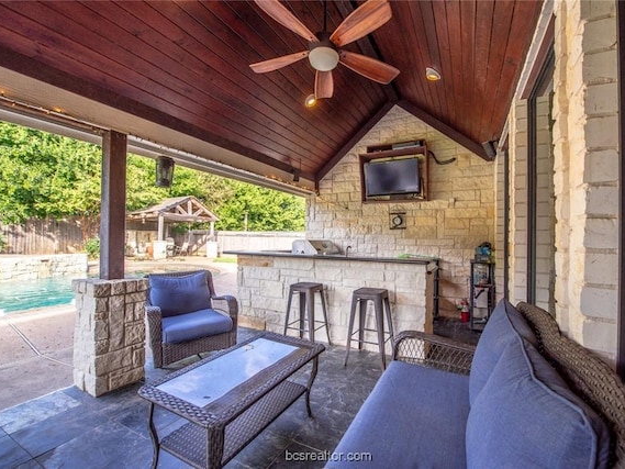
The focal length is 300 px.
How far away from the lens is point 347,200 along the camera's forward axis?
5553mm

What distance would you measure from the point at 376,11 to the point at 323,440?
263 cm

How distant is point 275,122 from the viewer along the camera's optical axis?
3.99 metres

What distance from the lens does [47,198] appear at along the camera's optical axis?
9.79 m

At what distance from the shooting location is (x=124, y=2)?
6.65 ft

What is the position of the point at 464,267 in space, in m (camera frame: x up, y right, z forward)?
(-0.52, 2.38, 4.56)

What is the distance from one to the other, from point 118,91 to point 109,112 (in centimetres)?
18

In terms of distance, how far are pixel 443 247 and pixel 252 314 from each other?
10.2 ft

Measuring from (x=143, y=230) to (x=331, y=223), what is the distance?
10735 millimetres

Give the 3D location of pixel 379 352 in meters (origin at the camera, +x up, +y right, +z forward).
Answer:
(-1.22, 0.71, 3.08)

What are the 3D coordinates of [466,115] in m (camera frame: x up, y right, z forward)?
(1.53, 2.00, 3.77)

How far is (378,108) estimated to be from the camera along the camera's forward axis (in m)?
4.98

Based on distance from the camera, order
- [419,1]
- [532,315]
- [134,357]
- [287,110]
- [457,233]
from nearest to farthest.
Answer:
[532,315]
[419,1]
[134,357]
[287,110]
[457,233]

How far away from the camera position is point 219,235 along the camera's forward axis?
13.3 metres

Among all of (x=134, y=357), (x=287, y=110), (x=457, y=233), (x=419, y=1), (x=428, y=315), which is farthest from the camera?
(x=457, y=233)

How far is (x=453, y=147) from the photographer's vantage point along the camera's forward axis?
185 inches

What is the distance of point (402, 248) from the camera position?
5053 mm

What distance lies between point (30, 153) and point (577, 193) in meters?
12.7

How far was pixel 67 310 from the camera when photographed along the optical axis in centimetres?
490

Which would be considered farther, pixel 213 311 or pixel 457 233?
pixel 457 233

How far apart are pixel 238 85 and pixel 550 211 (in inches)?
118

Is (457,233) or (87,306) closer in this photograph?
(87,306)

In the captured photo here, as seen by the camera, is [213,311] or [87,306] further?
[213,311]
